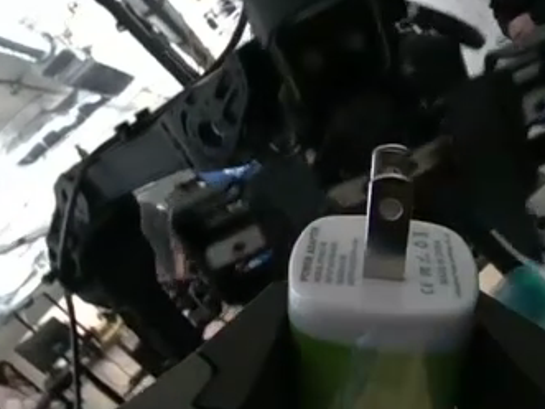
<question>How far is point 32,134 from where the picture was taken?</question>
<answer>around 3.279 m</answer>
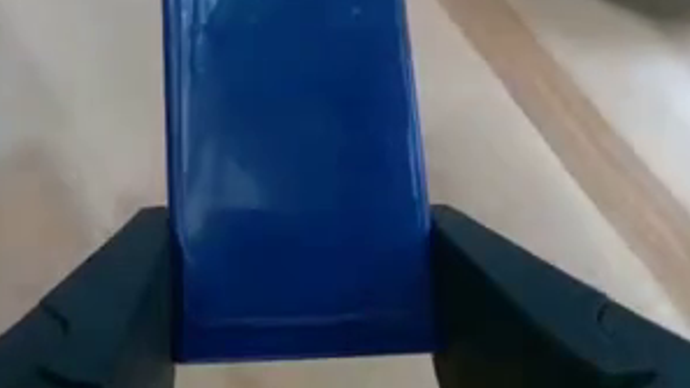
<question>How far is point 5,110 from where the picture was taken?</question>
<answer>around 0.152 m</answer>
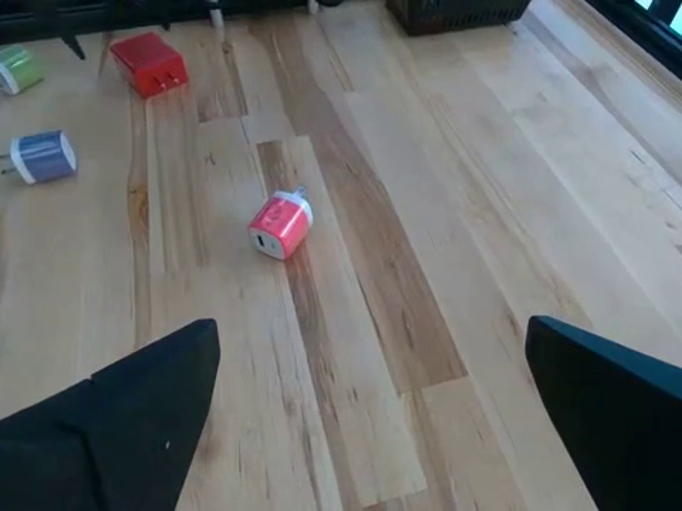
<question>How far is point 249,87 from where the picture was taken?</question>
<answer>around 0.428 m</answer>
